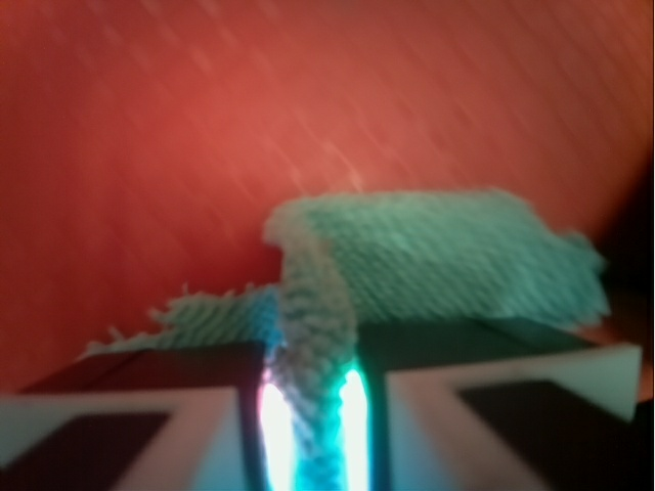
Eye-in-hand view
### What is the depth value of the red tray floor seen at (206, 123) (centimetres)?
about 6.4 cm

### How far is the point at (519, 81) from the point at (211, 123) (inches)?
about 2.5 in

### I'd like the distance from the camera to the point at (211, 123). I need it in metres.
about 0.065 m

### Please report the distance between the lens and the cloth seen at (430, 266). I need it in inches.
about 2.6 in

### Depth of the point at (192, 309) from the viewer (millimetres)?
about 66 mm

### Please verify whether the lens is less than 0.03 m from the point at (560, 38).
no

